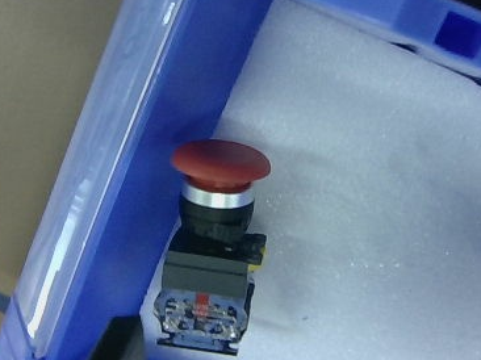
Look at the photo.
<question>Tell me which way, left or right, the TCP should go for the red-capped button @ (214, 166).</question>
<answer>left</answer>
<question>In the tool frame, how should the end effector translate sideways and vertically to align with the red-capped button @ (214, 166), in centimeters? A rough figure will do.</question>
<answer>left: 4 centimeters, then up: 3 centimeters</answer>
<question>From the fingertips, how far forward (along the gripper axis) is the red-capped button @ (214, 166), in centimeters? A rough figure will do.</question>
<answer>about 7 centimeters</answer>
